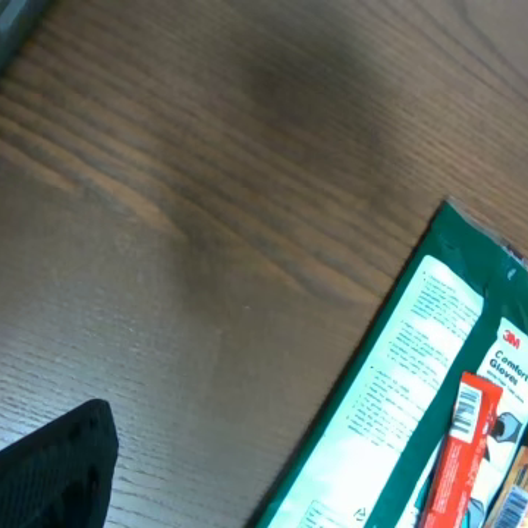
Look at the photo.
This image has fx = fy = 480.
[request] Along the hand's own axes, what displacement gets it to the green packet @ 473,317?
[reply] Right: 95 mm, down: 95 mm, forward: 193 mm
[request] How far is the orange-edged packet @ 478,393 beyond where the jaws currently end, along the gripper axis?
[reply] Roughly 165 mm
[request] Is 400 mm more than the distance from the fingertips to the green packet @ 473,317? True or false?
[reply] True
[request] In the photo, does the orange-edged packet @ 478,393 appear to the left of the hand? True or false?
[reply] False
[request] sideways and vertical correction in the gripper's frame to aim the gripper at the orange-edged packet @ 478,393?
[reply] Right: 97 mm, down: 134 mm
